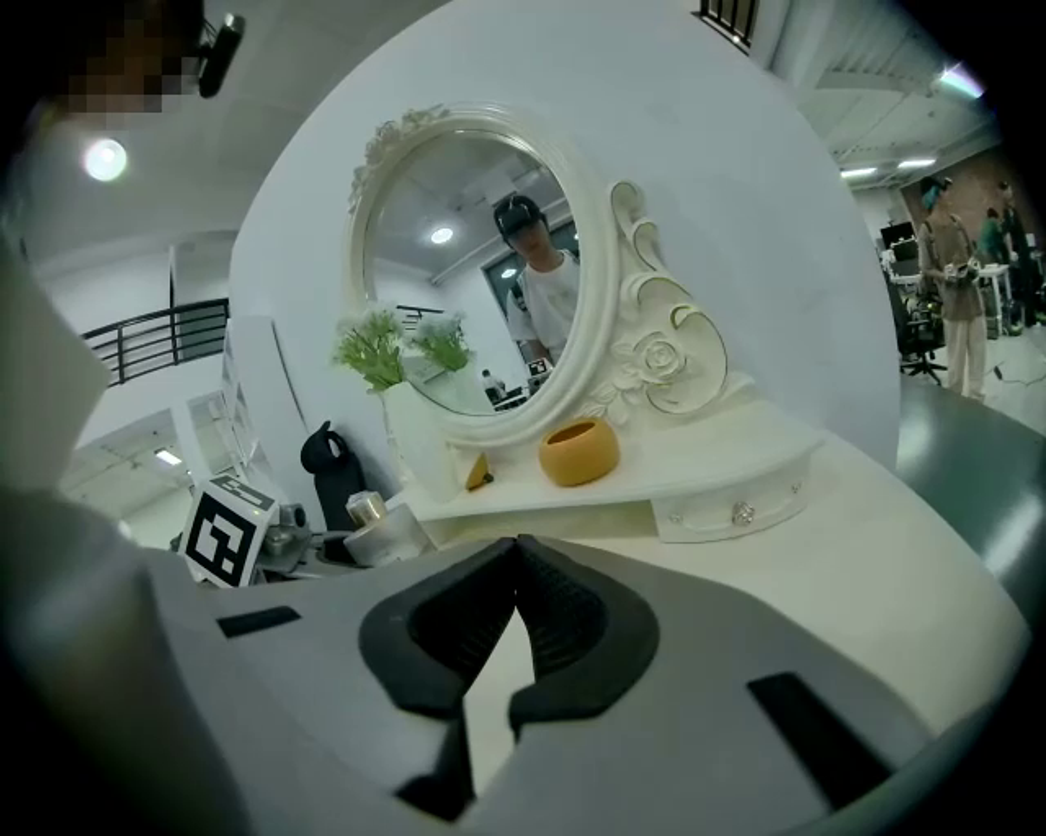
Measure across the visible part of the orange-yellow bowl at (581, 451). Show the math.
Real span ≈ 9.3 cm
Edge pixels: (543, 471), (615, 435)
Span in the image = sqrt((615 - 543)^2 + (471 - 435)^2) = 80 px
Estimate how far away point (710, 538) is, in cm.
20.2
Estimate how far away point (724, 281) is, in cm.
23.6
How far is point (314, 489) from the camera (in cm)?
94.5
